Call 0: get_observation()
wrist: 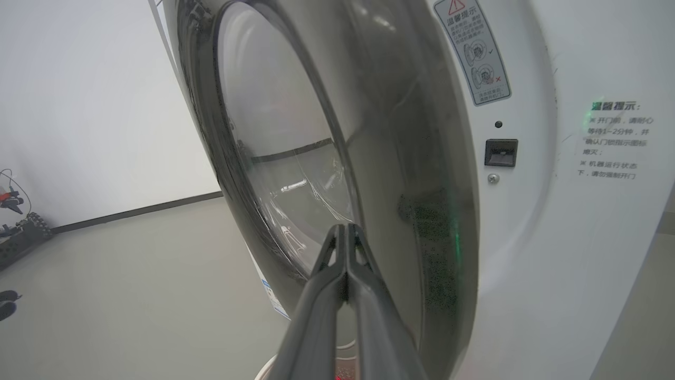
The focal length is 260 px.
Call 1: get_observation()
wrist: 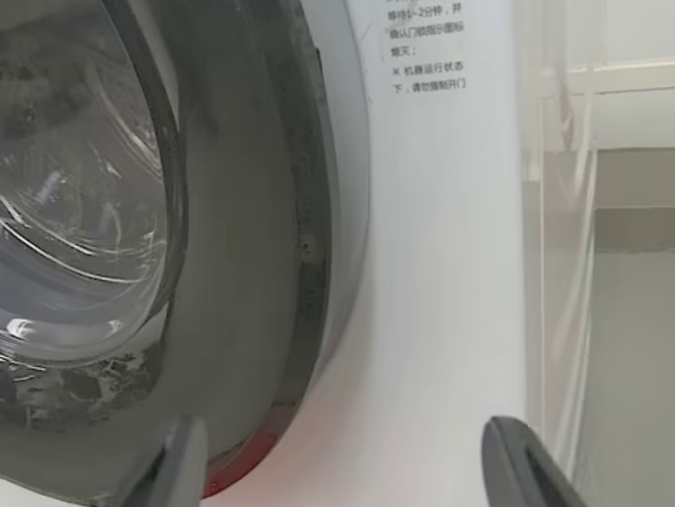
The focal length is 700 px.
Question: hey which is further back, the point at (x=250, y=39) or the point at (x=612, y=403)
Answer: point at (x=612, y=403)

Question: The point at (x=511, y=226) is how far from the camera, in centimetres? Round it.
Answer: 31

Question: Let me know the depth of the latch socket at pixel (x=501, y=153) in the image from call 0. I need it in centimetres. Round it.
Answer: 21

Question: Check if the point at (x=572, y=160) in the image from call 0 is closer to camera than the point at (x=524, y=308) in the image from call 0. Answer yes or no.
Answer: yes

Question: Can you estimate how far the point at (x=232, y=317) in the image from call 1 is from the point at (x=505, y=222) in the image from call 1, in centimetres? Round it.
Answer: 14

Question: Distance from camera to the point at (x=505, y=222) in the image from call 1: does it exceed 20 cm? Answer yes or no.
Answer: yes

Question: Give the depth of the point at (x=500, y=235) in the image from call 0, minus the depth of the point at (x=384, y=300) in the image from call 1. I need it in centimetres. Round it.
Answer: -11

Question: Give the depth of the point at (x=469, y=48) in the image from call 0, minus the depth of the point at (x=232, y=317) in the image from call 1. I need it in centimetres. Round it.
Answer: -15

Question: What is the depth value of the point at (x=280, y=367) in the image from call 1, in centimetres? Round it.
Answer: 34

